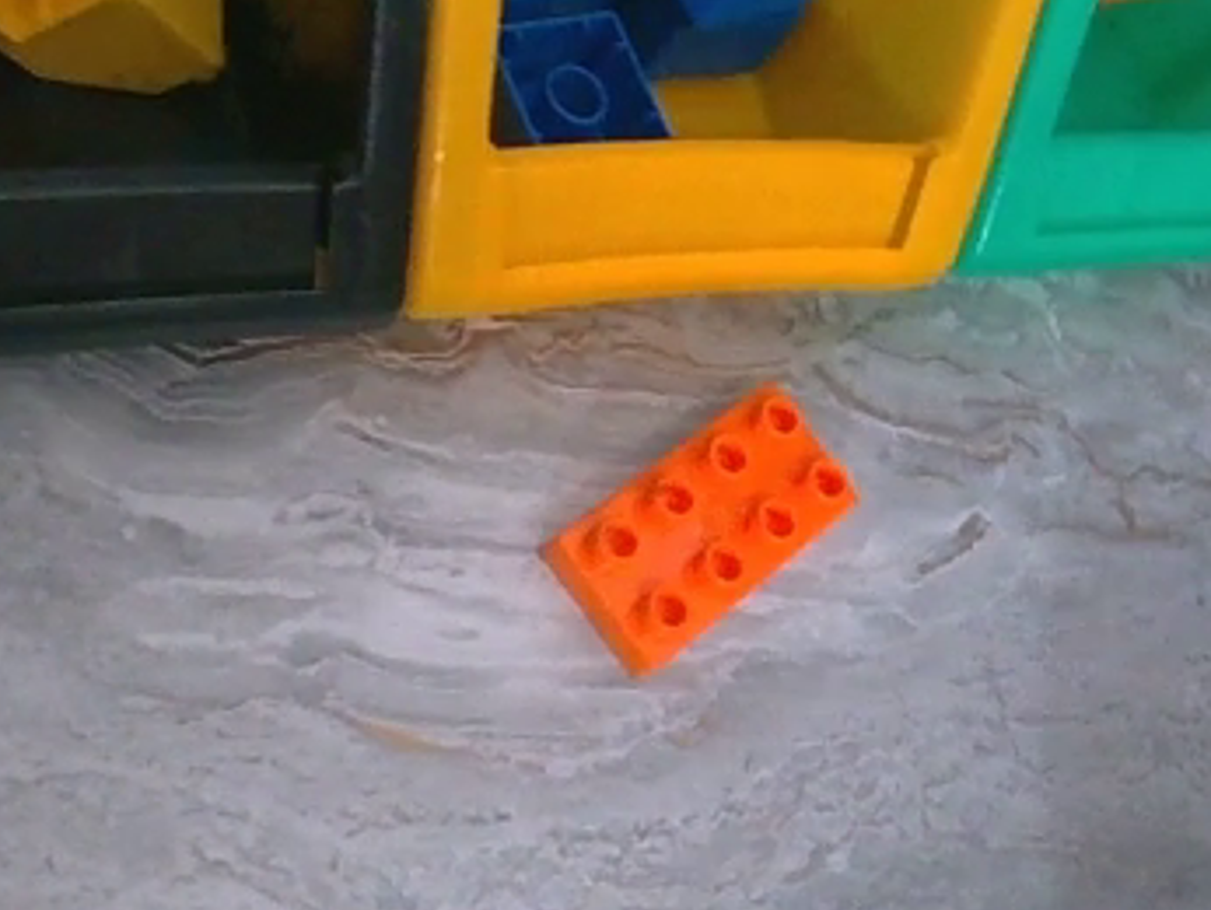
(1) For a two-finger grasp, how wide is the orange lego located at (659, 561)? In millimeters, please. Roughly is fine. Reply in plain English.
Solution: To fit around the orange lego located at (659, 561), the fingers should spread 30mm.
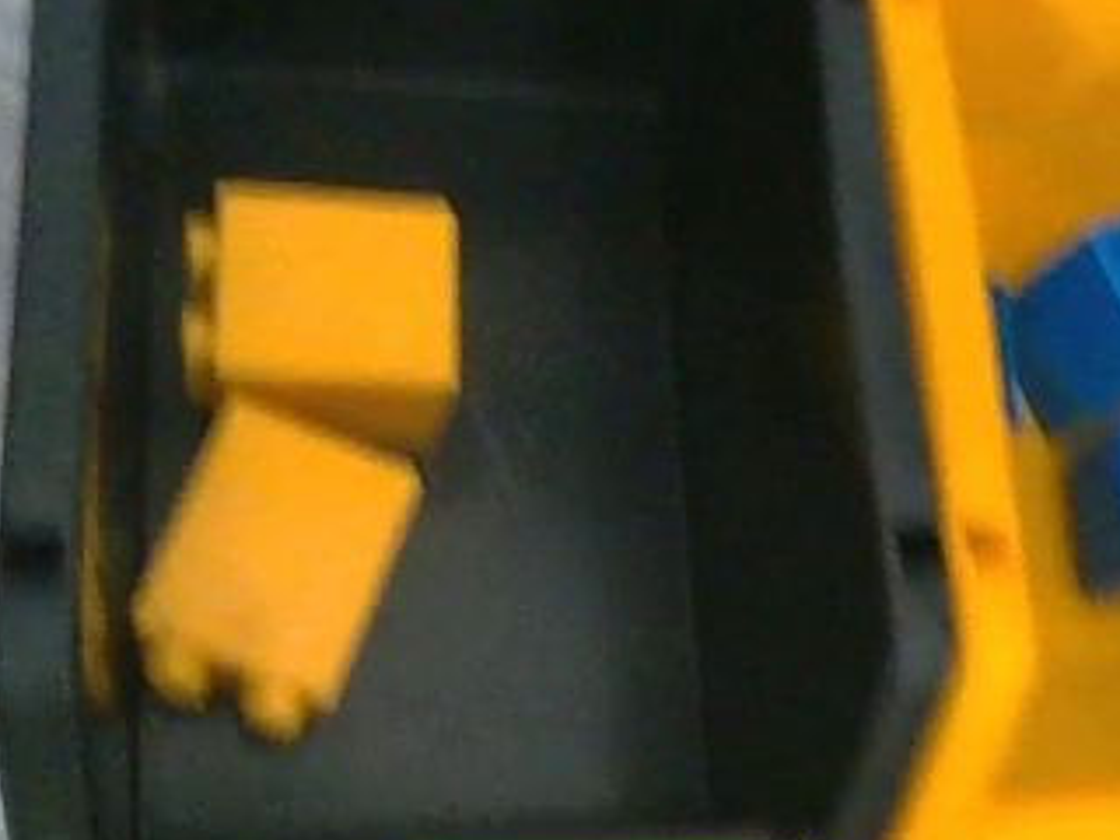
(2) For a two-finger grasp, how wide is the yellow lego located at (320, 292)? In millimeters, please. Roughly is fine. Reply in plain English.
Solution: To fit around the yellow lego located at (320, 292), the fingers should spread 43mm.
